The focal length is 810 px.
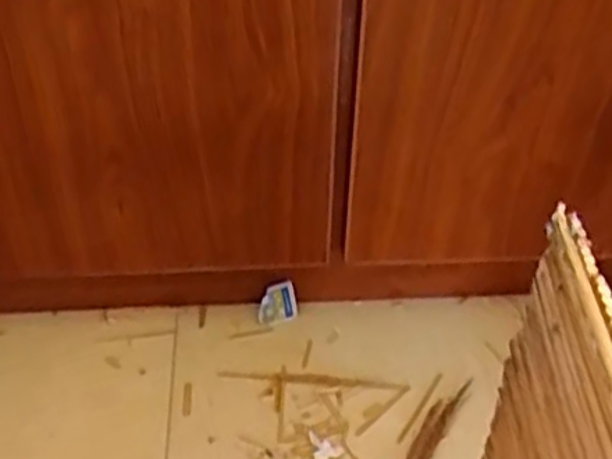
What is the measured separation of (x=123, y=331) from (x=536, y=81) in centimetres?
52.1

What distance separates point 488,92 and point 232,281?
35.1cm

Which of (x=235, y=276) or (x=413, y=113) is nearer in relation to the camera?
(x=413, y=113)

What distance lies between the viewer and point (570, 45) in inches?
29.31

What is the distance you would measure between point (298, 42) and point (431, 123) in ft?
0.52

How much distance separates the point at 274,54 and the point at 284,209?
180mm

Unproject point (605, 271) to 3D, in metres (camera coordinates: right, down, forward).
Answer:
(0.359, 0.051, 0.971)

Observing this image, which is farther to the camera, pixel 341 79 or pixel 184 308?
pixel 184 308

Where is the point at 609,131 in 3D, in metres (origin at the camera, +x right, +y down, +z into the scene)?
(0.307, -0.099, 0.819)

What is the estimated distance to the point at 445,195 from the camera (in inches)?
33.83

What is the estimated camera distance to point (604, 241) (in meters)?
0.93

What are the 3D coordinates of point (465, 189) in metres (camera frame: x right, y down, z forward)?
(0.167, -0.042, 0.850)

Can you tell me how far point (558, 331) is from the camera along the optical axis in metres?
0.33

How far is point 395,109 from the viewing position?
0.79 metres

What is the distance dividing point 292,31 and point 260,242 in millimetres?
246

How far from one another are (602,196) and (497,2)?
275mm

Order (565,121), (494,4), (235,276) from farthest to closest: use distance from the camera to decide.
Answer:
1. (235,276)
2. (565,121)
3. (494,4)

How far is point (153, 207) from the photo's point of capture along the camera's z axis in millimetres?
848

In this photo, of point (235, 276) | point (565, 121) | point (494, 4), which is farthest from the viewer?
point (235, 276)

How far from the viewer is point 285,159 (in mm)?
829

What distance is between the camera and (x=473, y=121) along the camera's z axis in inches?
31.16

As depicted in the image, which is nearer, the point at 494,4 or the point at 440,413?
the point at 494,4

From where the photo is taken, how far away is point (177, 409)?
0.86 m
